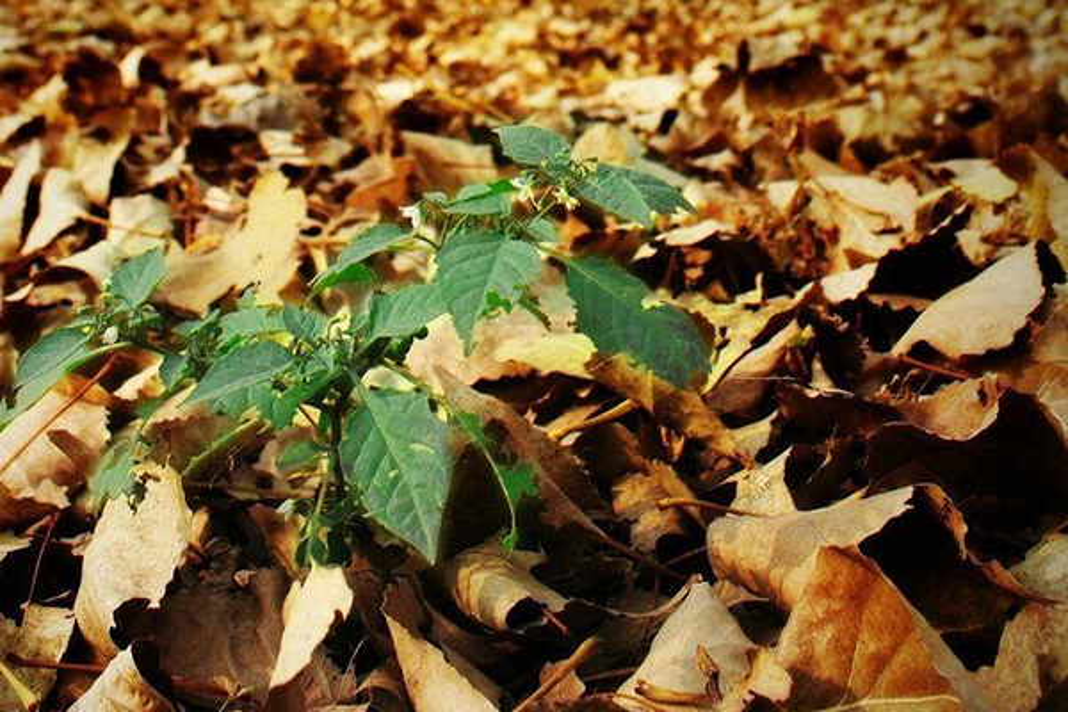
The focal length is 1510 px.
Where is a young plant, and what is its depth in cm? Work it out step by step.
Location: (342, 344)
Opposite edges: (0, 424), (684, 205)
Apparent size = √((684 - 0)² + (424 - 205)²) = 718 px
Physical size ≈ 23.6 cm
Distance = focal length × physical size / apparent size = 1510 × 23.6 / 718 = 49.6 cm
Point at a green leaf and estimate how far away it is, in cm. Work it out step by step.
Location: (399, 465)
Opposite edges: (380, 392), (431, 563)
Apparent size = √((431 - 380)² + (563 - 392)²) = 178 px
Physical size ≈ 5.5 cm
Distance = focal length × physical size / apparent size = 1510 × 5.5 / 178 = 46.7 cm
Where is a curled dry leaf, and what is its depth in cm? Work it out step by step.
Location: (132, 563)
Opposite edges: (88, 639), (177, 474)
Apparent size = √((177 - 88)² + (639 - 474)²) = 187 px
Physical size ≈ 6.7 cm
Distance = focal length × physical size / apparent size = 1510 × 6.7 / 187 = 54.1 cm
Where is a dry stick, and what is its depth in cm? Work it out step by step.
Location: (700, 506)
Opposite edges: (659, 501), (762, 515)
Apparent size = √((762 - 659)² + (515 - 501)²) = 104 px
Physical size ≈ 3.8 cm
Distance = focal length × physical size / apparent size = 1510 × 3.8 / 104 = 55.2 cm
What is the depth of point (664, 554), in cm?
55.5
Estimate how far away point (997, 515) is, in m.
0.528
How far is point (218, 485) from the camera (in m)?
0.586
